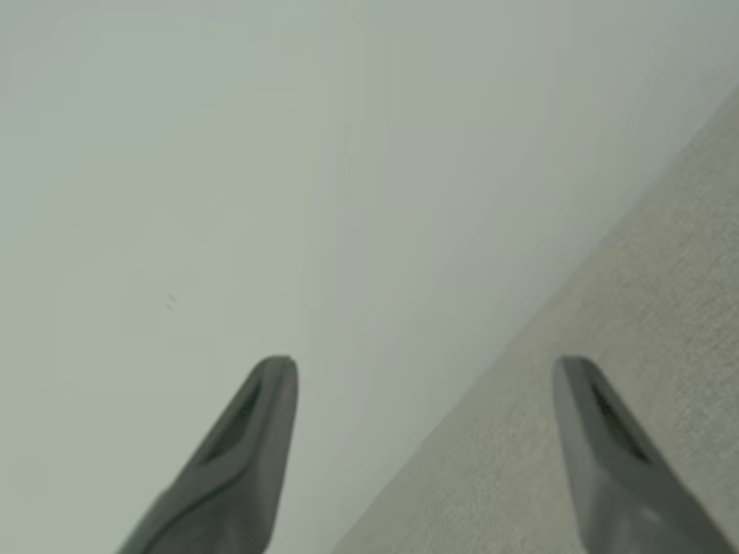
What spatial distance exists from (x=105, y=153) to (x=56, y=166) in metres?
0.055

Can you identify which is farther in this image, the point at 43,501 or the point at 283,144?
the point at 43,501

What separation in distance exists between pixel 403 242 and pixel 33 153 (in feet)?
1.214

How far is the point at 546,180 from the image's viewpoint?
615 millimetres

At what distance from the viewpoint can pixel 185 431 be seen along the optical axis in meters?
0.806

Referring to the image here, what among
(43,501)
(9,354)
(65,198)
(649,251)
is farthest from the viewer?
(43,501)

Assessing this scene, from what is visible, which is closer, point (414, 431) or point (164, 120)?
point (164, 120)

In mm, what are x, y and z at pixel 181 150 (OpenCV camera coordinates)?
(-177, -119, 647)

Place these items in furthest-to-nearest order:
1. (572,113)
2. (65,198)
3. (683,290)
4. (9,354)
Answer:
(9,354) > (65,198) > (572,113) > (683,290)

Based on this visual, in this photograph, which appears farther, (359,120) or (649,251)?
(359,120)

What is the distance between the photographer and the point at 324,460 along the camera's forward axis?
0.807 metres

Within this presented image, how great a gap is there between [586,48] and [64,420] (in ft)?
2.388

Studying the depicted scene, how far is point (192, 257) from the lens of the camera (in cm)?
69.9

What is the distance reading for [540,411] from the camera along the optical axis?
36.6cm

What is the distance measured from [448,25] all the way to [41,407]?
651 mm

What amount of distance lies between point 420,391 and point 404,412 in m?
0.038

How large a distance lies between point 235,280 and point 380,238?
0.164 metres

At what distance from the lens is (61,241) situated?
2.325ft

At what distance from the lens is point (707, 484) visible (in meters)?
0.227

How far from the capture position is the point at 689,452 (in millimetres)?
243

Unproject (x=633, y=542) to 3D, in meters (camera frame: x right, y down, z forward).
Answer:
(0.032, 0.032, 0.073)

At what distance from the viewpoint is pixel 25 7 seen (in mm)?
604

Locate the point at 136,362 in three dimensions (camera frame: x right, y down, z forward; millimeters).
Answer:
(-269, 100, 770)
